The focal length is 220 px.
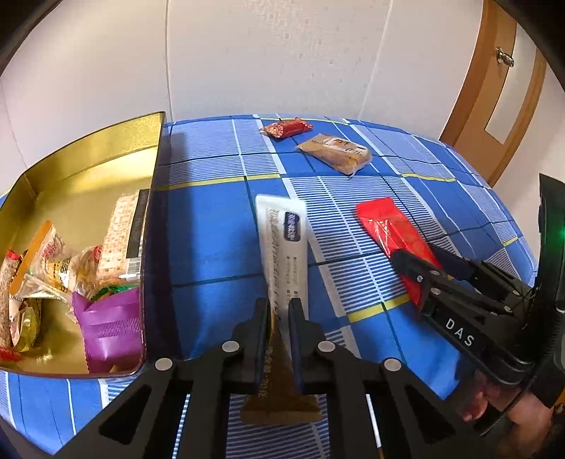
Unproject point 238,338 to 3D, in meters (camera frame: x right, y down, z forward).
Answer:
(-0.017, 0.039, 0.086)

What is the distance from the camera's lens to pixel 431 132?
47.8cm

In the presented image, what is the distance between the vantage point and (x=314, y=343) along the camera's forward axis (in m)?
0.082

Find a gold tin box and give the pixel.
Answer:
(88, 177)

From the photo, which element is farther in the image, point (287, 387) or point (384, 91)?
point (384, 91)

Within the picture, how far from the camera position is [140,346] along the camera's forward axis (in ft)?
0.292

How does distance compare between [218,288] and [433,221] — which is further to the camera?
[433,221]

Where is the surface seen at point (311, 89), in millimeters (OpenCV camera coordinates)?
(63, -302, 335)

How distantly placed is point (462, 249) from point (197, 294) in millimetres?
285

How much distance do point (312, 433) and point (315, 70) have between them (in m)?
0.487

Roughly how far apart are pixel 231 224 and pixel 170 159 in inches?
5.22

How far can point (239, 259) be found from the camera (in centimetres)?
15.8

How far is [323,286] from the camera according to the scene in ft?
0.502

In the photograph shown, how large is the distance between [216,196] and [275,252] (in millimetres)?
90

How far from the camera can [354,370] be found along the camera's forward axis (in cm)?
6.3

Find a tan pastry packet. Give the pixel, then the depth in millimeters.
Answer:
(335, 153), 224 millimeters

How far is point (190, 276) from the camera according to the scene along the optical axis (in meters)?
0.145

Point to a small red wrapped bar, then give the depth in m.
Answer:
(288,127), 0.266 m

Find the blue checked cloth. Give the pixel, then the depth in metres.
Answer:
(211,226), 0.173 metres

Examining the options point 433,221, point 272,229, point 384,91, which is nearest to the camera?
point 272,229

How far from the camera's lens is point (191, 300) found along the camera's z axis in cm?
13.5
